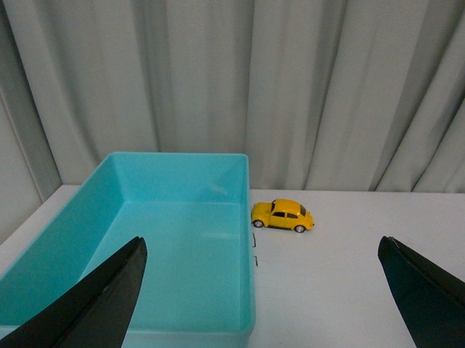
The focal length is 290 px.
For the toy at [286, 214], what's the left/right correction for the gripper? 81 mm right
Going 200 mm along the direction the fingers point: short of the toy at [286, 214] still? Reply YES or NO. YES
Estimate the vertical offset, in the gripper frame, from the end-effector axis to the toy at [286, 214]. 221 mm down
